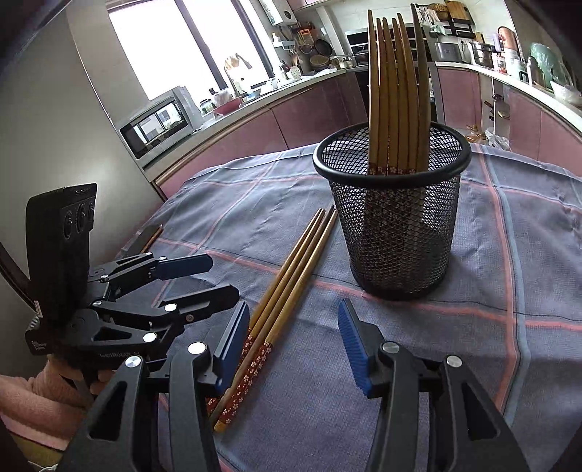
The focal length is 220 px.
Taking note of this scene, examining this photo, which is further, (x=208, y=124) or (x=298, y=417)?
(x=208, y=124)

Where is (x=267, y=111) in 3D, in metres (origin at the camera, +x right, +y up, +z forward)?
(-0.128, 0.730, 0.994)

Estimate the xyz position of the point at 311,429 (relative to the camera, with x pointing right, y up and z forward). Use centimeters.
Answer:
(1.1, -10.7, 10.2)

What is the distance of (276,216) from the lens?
10.35 inches

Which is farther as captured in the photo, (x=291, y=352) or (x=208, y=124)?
(x=208, y=124)

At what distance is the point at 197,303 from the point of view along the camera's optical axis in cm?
13.5

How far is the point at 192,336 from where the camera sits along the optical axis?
0.601ft

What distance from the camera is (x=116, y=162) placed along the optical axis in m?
0.436

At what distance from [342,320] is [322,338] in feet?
0.137

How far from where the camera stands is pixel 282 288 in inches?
7.13

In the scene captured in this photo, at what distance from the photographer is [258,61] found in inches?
66.06

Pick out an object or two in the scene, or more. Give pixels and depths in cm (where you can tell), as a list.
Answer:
- mesh holder (395, 218)
- loose chopsticks (291, 268): 19.1 cm

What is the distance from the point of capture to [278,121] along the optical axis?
107.0cm

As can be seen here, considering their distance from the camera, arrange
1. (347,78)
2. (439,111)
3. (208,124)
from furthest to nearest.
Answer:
(347,78) → (439,111) → (208,124)

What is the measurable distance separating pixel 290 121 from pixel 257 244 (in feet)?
3.907

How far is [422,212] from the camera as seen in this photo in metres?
0.090

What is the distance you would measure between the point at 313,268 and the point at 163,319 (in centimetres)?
12.4

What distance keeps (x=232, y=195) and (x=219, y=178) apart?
0.315ft
